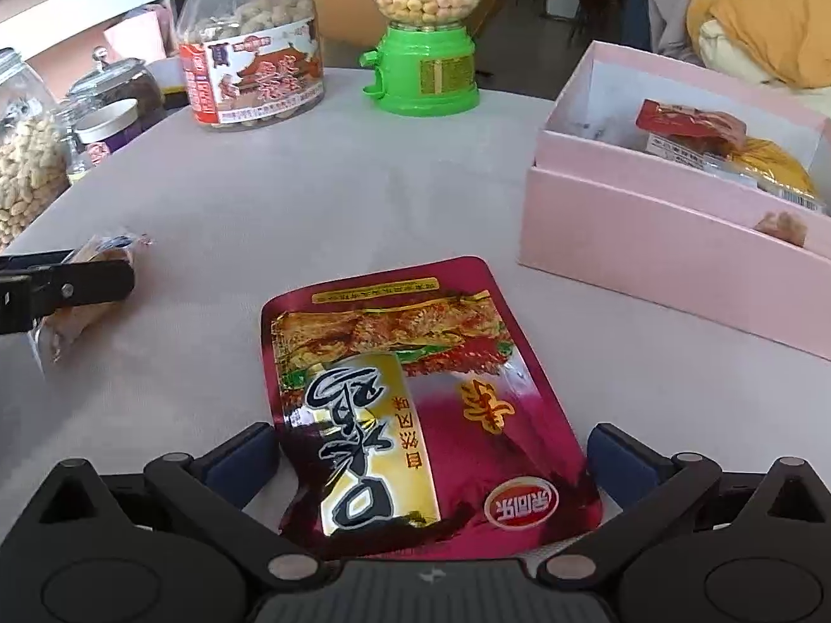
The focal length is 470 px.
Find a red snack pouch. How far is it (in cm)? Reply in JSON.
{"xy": [413, 403], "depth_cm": 13.2}
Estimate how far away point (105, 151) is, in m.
0.411
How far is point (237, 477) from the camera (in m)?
0.102
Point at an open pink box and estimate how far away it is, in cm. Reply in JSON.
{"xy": [711, 251], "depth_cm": 16.6}
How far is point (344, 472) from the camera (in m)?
0.119
